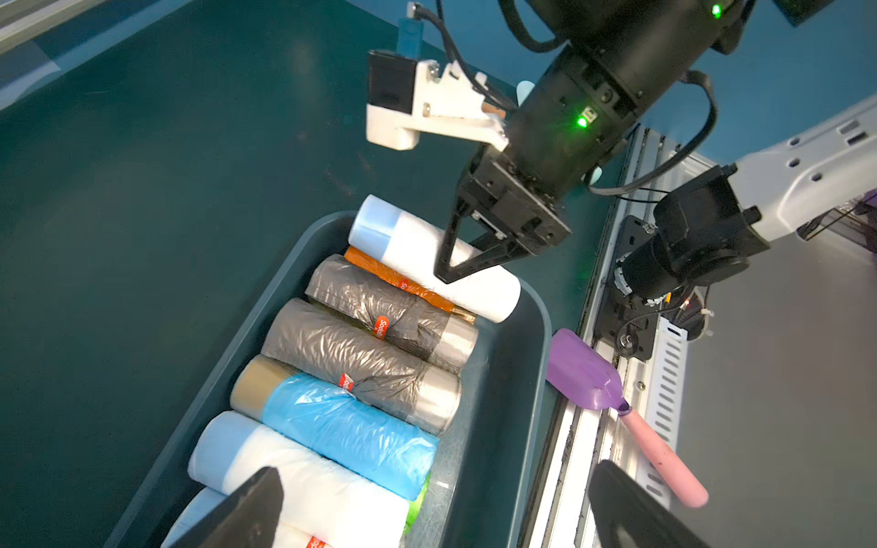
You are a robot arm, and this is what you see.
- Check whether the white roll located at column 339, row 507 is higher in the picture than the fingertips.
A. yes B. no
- B. no
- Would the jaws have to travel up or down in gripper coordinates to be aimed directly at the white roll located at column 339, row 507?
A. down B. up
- A. down
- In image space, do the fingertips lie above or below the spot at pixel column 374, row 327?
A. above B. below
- B. below
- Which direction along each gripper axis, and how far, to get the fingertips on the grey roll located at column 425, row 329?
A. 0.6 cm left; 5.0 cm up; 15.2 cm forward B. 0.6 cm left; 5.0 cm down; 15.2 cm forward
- B. 0.6 cm left; 5.0 cm down; 15.2 cm forward
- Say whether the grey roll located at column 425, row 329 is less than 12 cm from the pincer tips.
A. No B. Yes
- A. No
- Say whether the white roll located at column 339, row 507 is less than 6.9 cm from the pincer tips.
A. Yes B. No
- B. No
